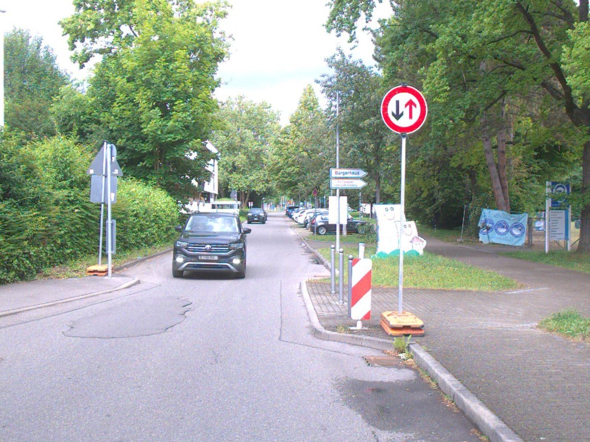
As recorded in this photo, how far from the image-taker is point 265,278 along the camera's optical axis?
1641cm

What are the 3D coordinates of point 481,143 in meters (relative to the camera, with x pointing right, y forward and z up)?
(10.99, 39.08, 4.36)

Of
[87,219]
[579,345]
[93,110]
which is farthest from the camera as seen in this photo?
[93,110]

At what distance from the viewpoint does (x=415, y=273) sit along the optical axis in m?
16.9

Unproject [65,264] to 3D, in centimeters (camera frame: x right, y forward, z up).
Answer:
(-553, 1609, -100)

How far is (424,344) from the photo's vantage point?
7486mm

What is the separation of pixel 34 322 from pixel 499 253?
75.2 feet

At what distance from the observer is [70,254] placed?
53.6 ft

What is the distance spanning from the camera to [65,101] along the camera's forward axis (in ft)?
105

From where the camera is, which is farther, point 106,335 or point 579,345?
point 106,335

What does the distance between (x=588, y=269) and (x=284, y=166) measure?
45138 millimetres

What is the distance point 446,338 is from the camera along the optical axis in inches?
308

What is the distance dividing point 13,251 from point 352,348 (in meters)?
8.55

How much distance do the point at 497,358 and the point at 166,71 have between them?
2669cm

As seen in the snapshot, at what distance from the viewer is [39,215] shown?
14.4 m

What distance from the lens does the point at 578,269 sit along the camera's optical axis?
2110 cm

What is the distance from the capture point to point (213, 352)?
7.52 metres

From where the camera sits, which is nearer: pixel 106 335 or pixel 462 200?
pixel 106 335

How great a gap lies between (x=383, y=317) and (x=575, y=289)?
8.12 m

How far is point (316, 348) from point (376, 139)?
18637 millimetres

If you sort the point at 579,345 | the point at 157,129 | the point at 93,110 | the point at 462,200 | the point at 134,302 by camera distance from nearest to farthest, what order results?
1. the point at 579,345
2. the point at 134,302
3. the point at 157,129
4. the point at 93,110
5. the point at 462,200

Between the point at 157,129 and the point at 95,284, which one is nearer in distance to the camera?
the point at 95,284

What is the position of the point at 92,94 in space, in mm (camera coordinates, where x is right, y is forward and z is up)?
(-9566, 31377, 5729)
